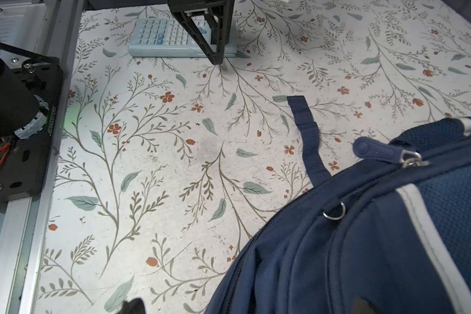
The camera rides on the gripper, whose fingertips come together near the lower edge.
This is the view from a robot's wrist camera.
Input: Which one is the hand closer to, the calculator or the strap at 318,174?
Output: Weighing the calculator against the strap at 318,174, the one closer to the hand is the strap.
